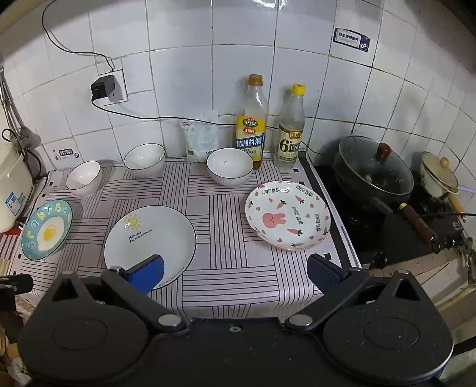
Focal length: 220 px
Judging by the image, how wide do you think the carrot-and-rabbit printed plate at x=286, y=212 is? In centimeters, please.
20.6 cm
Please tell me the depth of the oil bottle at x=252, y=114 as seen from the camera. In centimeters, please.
51.0 cm
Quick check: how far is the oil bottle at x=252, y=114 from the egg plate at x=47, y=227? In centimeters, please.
65.1 cm
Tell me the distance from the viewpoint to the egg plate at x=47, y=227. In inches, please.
18.1 in
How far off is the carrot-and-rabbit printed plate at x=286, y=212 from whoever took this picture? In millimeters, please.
527 mm
